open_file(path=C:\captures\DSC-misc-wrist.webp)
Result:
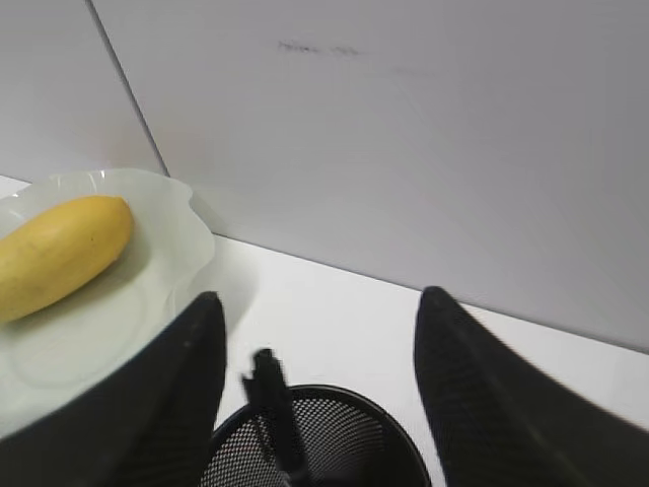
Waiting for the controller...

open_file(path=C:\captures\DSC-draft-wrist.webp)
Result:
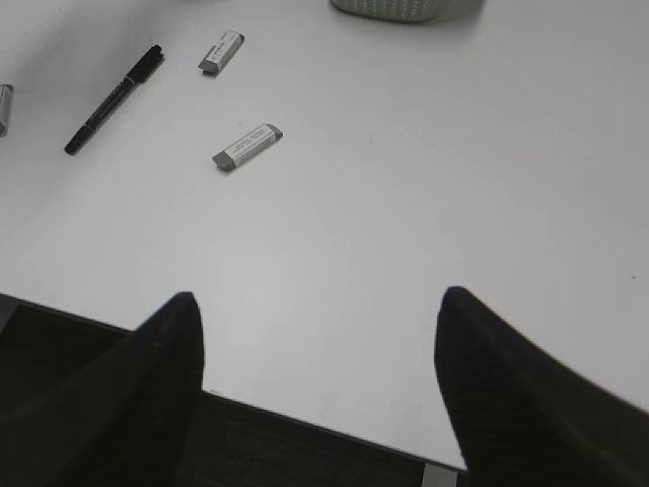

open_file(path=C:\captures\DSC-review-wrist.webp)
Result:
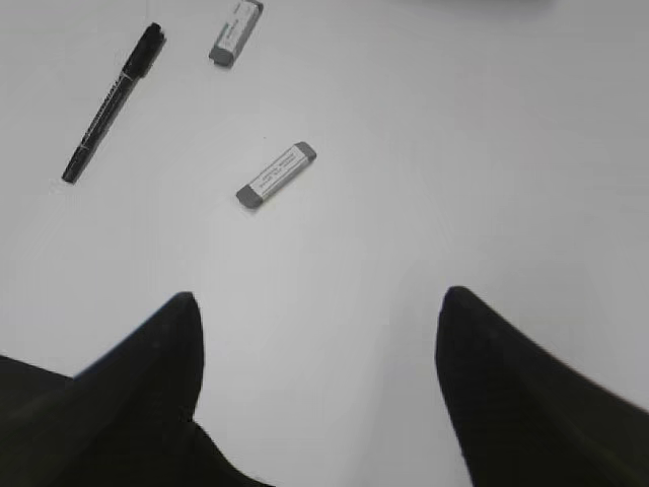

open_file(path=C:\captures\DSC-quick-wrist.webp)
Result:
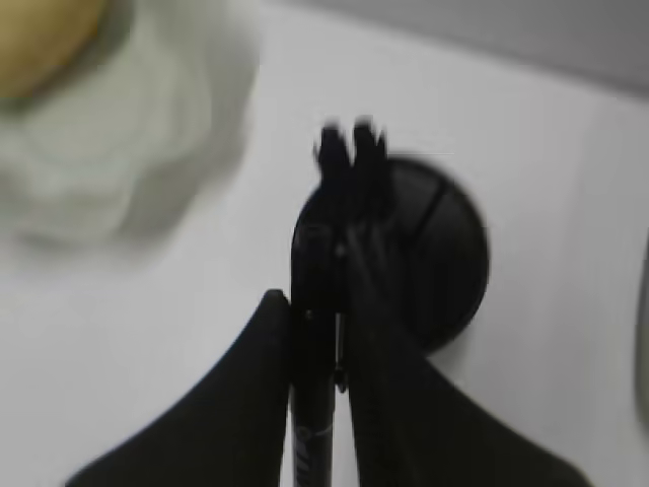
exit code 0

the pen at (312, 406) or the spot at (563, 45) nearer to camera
pen at (312, 406)
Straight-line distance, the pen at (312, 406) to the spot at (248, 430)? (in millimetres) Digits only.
51
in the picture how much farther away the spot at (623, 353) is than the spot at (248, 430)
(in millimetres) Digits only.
204
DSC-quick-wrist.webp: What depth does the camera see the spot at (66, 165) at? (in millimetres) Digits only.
304
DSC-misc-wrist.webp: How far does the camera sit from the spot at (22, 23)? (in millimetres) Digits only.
320
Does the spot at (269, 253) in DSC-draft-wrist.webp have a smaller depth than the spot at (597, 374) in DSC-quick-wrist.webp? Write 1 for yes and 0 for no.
0
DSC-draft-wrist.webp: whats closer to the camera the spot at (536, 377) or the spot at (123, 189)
spot at (536, 377)
